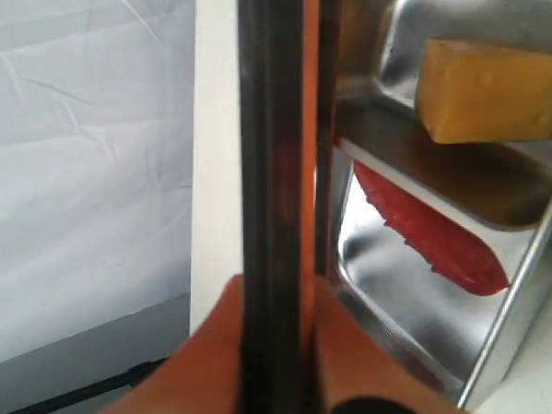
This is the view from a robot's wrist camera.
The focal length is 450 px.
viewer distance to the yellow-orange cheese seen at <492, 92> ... 7 in
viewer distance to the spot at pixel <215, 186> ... 19 in
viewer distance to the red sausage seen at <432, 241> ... 8 in
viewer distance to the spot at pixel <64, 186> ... 21 in
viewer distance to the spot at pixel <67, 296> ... 24 in
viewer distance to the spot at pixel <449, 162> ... 8 in
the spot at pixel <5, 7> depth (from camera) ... 16 in
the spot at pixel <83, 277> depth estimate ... 24 in
